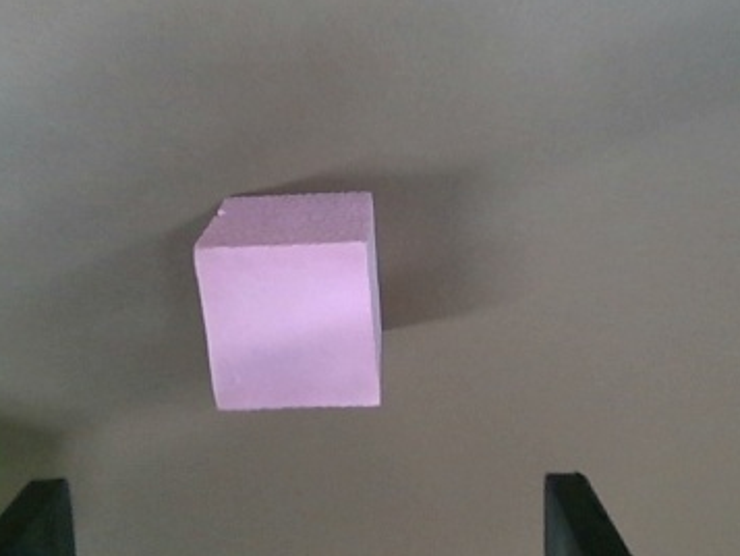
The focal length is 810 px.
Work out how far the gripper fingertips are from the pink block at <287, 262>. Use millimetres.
approximately 114 millimetres

